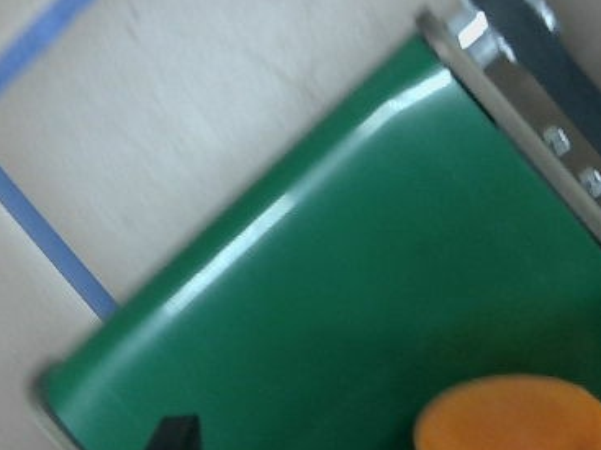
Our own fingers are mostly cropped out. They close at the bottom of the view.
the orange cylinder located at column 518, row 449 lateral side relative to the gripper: Right.
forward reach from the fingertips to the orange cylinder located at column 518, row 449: 0.8 centimetres.
